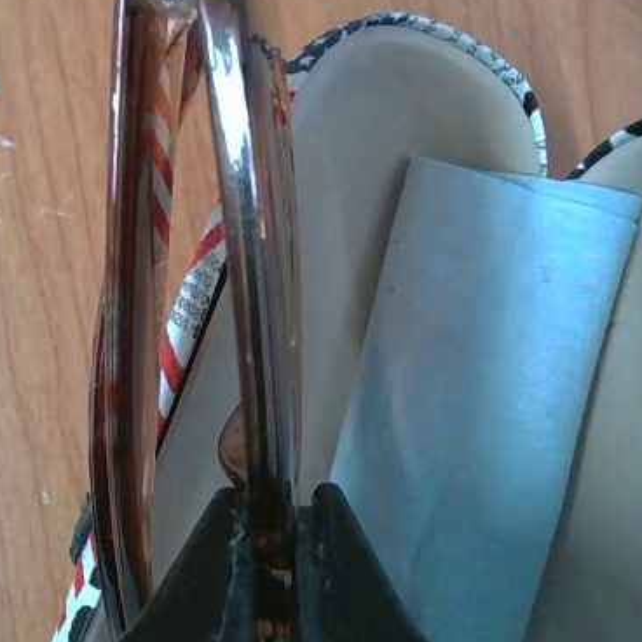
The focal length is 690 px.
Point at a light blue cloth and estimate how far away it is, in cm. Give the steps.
Position in the image: (501, 274)
Edges: (353, 393), (573, 452)
Span in the image = sqrt((573 - 353)^2 + (452 - 393)^2) = 228 px
Physical span: about 3.3 cm
Distance from the camera = focal length * physical span / span in the image = 690 * 3.3 / 228 = 10.0 cm
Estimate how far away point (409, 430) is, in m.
0.10
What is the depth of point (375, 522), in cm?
10.8
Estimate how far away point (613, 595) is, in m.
0.10
